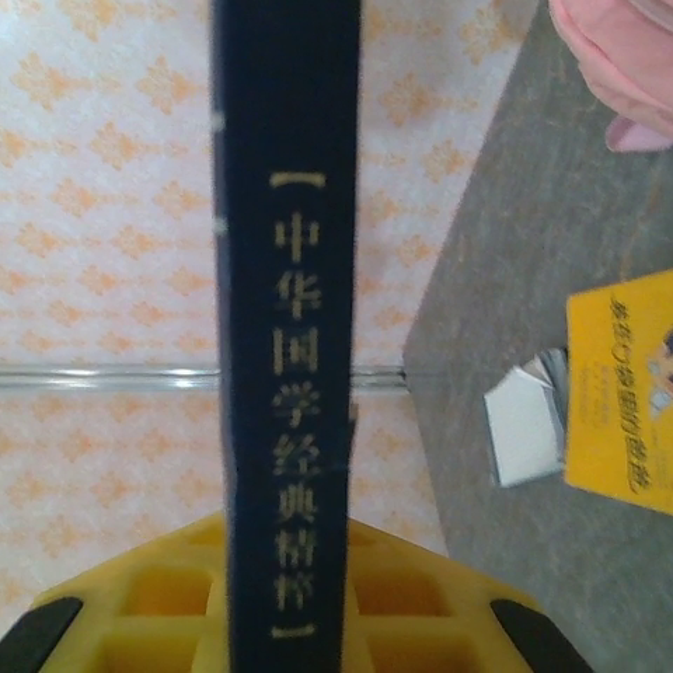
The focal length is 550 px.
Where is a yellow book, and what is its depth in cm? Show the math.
Location: (649, 337)
Endpoints: (647, 276), (647, 506)
Span in pixels = 506 - 276 = 230 px
True span ~ 14.3 cm
Distance from the camera = focal length * true span / span in pixels = 550 * 14.3 / 230 = 34.2 cm
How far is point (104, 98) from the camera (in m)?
0.557
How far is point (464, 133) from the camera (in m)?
0.603
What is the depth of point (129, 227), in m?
0.693
